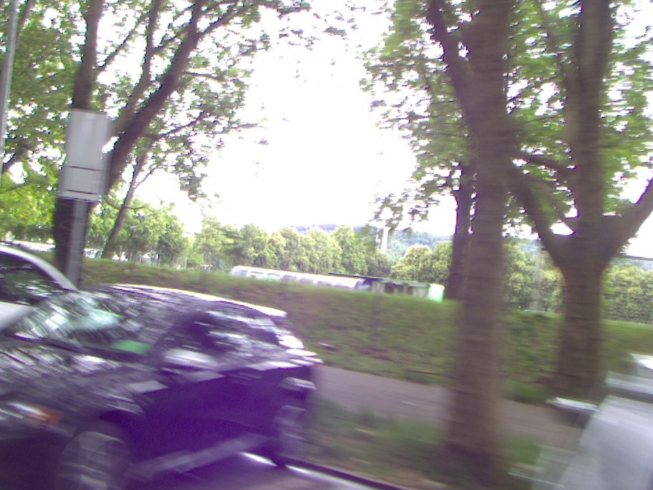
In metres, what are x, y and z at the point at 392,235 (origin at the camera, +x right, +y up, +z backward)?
(3.36, 0.40, -35.93)

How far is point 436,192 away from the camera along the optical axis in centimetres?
2955

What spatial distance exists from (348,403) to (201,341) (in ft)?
9.03

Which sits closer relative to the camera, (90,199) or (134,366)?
(134,366)

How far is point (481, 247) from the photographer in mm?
6659

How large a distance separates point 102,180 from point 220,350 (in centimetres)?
495

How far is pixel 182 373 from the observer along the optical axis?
15.5ft

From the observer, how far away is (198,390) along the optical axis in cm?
491

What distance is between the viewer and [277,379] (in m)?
5.98

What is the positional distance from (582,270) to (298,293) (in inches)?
416

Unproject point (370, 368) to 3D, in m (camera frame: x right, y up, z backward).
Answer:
(0.87, -2.37, -13.67)

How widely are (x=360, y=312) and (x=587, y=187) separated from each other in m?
8.33

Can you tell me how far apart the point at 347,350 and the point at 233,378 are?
1056 centimetres

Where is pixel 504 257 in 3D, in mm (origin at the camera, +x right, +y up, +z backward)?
(1670, -121, -6632)

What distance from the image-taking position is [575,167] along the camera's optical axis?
13.3 meters

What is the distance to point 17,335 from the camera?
183 inches

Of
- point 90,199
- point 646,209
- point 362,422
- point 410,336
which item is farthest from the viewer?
point 410,336

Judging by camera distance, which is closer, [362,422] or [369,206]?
[362,422]

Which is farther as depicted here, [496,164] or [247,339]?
[496,164]

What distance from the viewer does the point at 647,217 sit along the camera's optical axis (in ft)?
40.6

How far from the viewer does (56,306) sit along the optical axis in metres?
5.52

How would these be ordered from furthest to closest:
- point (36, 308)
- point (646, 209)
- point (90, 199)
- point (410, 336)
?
point (410, 336) > point (646, 209) > point (90, 199) > point (36, 308)

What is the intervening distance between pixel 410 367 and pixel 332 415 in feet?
18.4
